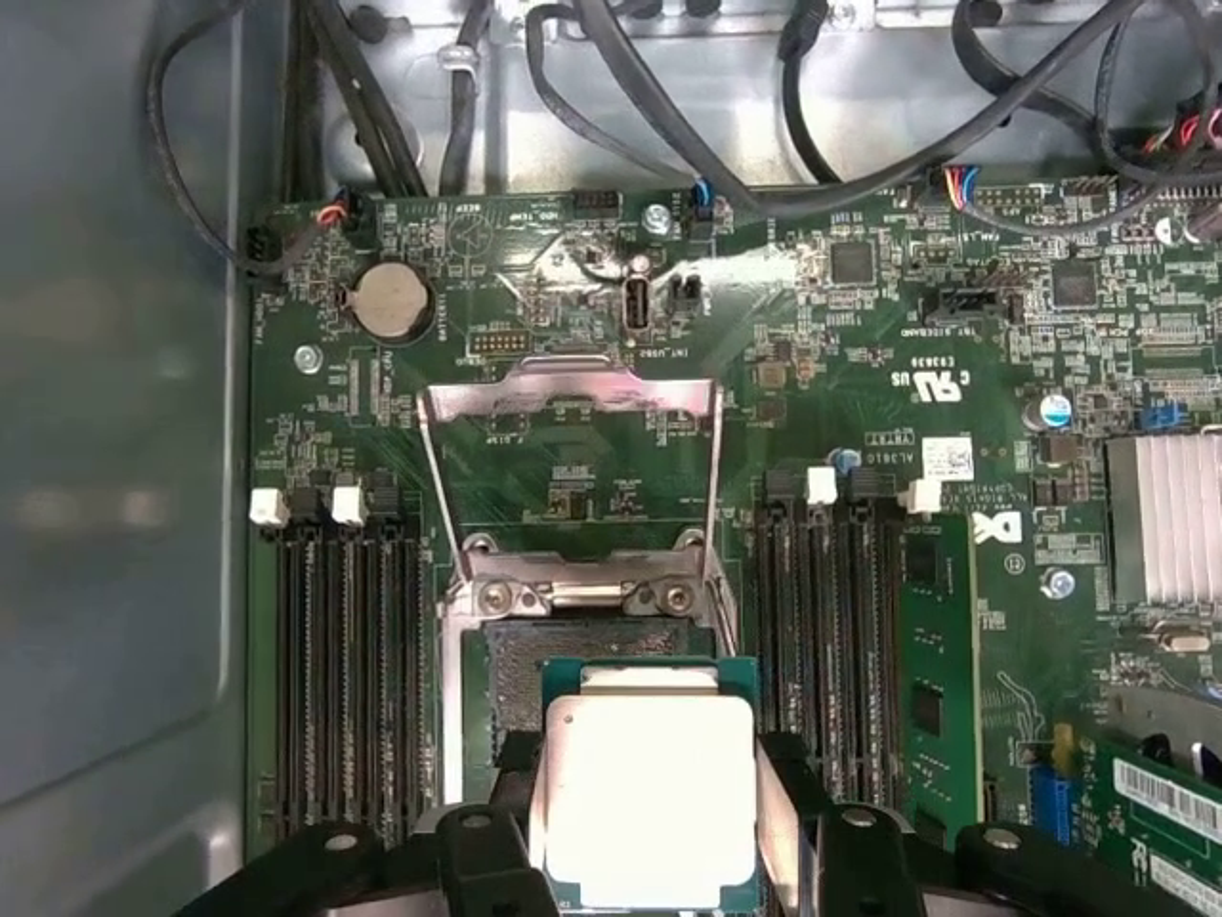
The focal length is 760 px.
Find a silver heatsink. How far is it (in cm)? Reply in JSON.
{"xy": [1165, 478], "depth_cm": 18.2}
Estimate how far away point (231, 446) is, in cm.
19.7
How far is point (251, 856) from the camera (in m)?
0.195
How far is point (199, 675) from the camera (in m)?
0.182
